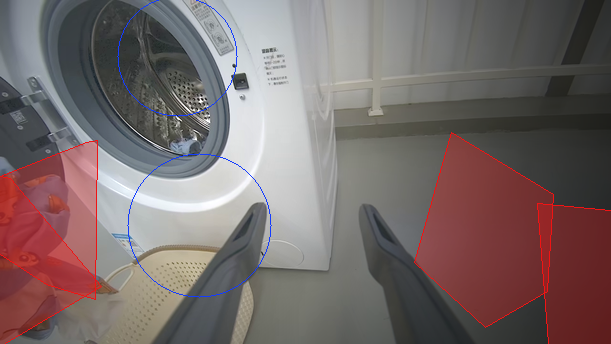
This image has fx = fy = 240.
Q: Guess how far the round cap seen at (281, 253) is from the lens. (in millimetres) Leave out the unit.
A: 539
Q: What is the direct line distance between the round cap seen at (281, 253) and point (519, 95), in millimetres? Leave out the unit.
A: 1336
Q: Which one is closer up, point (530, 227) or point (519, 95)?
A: point (530, 227)
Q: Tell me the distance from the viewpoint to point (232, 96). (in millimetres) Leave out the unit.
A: 361
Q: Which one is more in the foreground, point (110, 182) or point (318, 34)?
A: point (318, 34)
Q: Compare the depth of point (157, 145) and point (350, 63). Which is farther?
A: point (350, 63)
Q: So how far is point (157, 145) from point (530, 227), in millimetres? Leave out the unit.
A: 941
